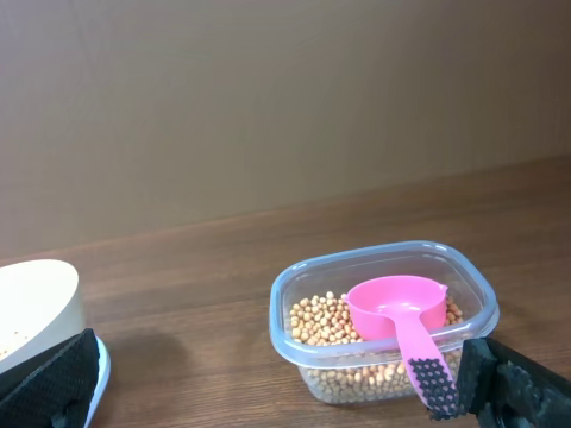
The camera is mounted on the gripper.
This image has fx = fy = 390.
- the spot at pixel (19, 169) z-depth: 59.4 centimeters.
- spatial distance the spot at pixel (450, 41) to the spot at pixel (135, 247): 55.7 centimeters.
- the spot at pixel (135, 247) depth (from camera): 59.9 centimeters.
